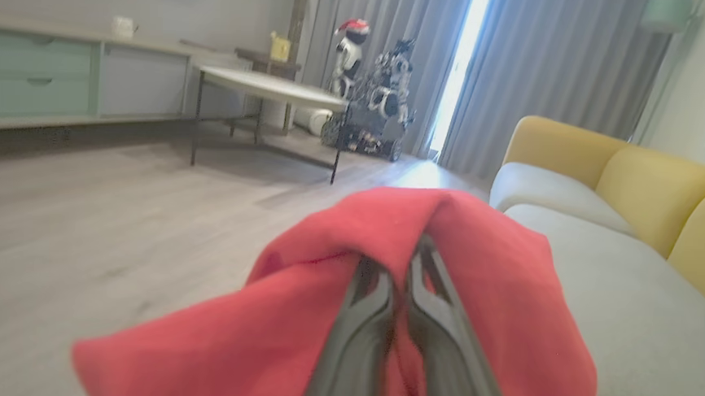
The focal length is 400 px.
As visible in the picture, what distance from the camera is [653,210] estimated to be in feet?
4.925

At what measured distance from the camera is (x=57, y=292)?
98.4cm

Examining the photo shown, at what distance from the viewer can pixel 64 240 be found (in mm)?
1193

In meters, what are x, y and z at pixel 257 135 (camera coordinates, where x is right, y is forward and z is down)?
(-0.587, 2.589, -0.392)

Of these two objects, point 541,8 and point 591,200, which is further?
point 541,8

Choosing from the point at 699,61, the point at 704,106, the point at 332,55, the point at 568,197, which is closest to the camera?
the point at 568,197

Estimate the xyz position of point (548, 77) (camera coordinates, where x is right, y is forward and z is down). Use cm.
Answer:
(164.1, 319.1, -101.6)

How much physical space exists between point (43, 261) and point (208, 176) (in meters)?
0.896

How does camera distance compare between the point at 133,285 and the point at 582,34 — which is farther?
the point at 582,34

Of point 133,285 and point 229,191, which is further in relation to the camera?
point 229,191

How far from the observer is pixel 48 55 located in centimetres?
158.5

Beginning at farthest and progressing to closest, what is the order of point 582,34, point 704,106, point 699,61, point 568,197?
1. point 582,34
2. point 699,61
3. point 704,106
4. point 568,197

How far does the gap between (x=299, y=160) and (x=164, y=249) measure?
4.427 ft

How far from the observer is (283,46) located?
2.906 meters

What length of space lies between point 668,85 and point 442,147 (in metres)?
1.786

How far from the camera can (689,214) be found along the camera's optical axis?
125.5cm

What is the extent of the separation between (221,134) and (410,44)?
1.703 meters

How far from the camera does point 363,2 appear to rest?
3.652 m

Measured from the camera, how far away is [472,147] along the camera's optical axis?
11.537 ft

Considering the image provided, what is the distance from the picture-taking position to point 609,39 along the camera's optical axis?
297.0cm

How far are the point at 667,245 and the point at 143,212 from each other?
1.879m

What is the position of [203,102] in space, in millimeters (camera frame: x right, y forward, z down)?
(-831, 2357, -537)

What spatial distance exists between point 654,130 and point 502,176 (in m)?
1.347
